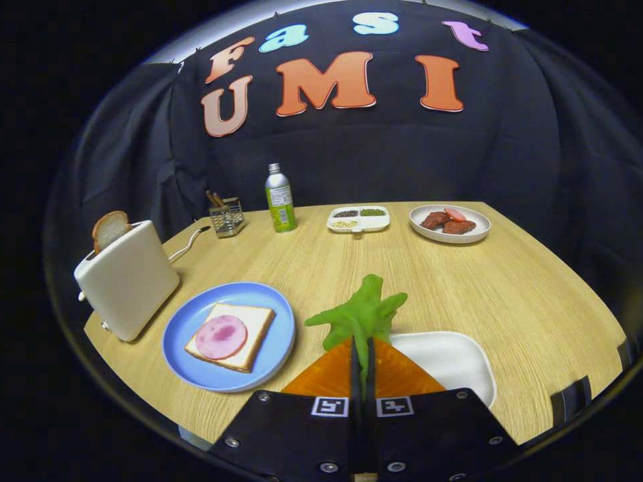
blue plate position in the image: 278,335
